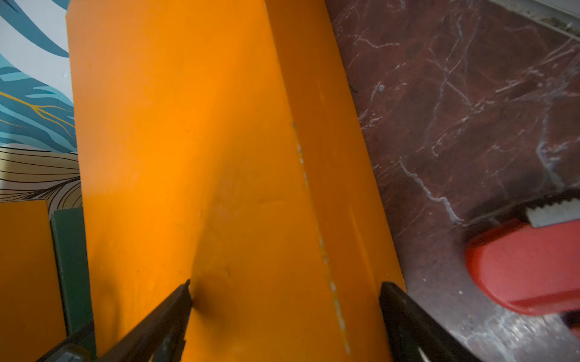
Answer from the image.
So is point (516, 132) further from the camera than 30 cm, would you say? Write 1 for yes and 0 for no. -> 0
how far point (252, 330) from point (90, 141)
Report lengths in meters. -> About 0.211 m apart.
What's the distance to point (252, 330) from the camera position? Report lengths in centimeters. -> Looks like 7.9 cm.
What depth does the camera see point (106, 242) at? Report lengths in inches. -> 6.4 in.
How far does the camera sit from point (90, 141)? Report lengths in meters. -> Point (90, 141) sits about 0.183 m away.
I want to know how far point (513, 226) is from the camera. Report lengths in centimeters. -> 10.9 cm, roughly.
